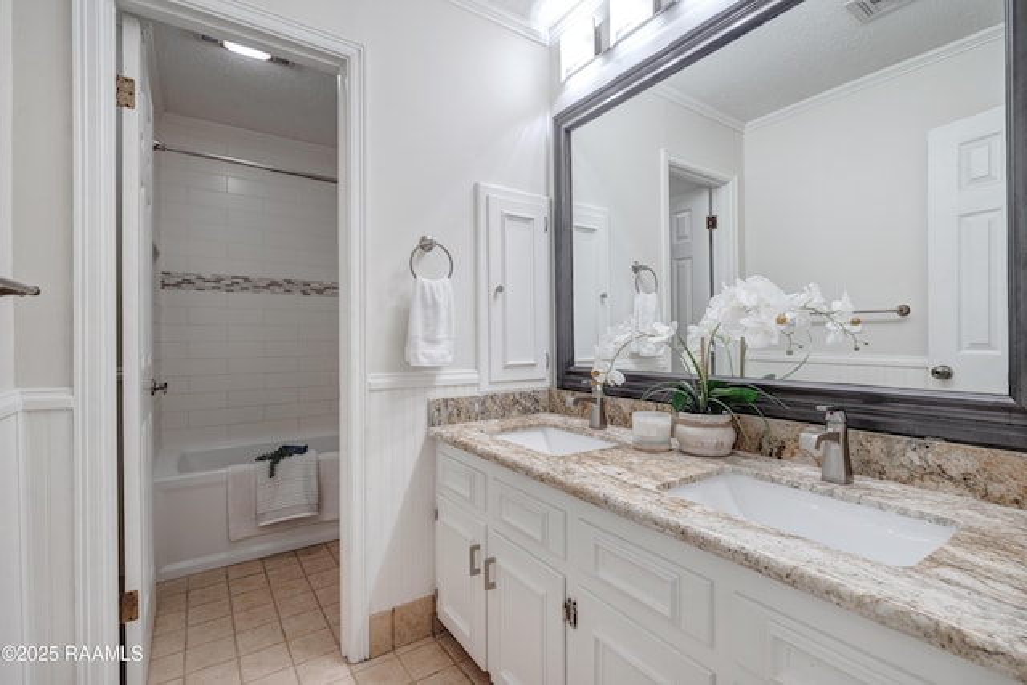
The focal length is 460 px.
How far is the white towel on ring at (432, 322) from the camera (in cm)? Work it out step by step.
Edge pixels: (432, 278), (428, 367)
True size ≈ 32.1 cm
Size in the image = √((432 - 428)² + (367 - 278)²) = 89 px
Distance = focal length × true size / size in the image = 460 × 32.1 / 89 = 165.9 cm
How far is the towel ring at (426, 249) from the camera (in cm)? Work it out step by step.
Edge pixels: (408, 260), (453, 260)
True size ≈ 16.7 cm
Size in the image = 453 - 408 = 45 px
Distance = focal length × true size / size in the image = 460 × 16.7 / 45 = 170.7 cm
